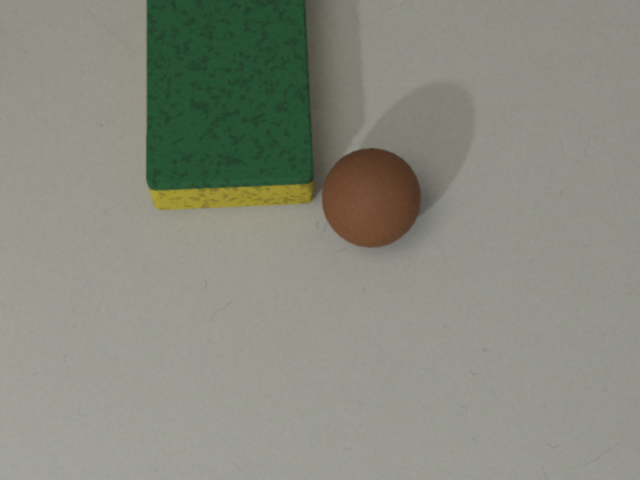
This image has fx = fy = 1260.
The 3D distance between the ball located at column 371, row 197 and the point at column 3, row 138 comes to 165 mm.
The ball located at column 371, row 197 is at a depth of 485 mm.
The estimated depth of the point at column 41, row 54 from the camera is 551 mm.
